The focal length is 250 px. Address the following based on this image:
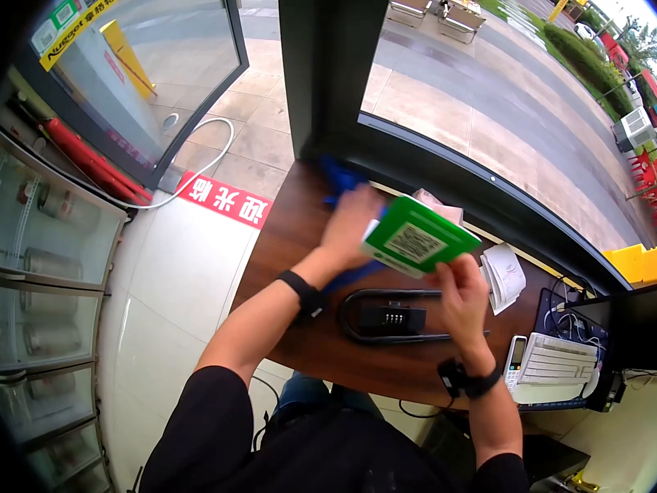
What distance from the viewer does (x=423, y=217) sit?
265 millimetres

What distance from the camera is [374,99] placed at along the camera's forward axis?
1.691 metres

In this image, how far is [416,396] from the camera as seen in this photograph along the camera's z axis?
0.404m

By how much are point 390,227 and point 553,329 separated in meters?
0.592

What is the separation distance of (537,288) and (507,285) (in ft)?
0.456

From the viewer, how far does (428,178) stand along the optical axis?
46.7 centimetres

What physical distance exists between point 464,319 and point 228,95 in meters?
2.105

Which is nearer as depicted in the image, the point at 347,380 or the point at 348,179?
the point at 347,380

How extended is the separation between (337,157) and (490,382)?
0.474m

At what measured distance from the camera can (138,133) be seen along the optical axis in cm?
130.9

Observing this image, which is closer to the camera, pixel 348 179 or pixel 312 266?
pixel 312 266

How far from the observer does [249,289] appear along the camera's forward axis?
1.473ft

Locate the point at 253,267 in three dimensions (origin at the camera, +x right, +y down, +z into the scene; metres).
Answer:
(-0.139, 0.038, 0.451)

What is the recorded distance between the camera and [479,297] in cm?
28.1

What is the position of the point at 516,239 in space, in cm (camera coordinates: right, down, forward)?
(43.0, -1.7, 46.2)

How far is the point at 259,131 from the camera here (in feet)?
5.469

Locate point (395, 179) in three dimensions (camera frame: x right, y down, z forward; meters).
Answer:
(0.131, -0.133, 0.478)

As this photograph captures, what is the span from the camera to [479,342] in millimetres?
284

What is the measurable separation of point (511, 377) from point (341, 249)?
50.0cm

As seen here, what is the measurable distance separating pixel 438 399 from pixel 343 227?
387 millimetres
